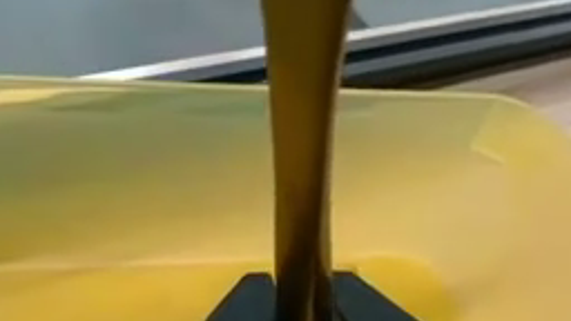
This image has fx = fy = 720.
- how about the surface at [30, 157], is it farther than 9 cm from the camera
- yes
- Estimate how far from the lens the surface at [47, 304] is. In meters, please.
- Somewhere near 0.19 m.
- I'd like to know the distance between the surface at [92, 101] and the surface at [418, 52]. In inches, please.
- Roughly 6 in in a straight line.
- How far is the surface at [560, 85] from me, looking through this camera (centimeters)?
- About 34 cm.
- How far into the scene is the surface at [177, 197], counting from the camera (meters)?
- Roughly 0.21 m from the viewpoint.
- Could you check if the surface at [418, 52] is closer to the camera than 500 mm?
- yes
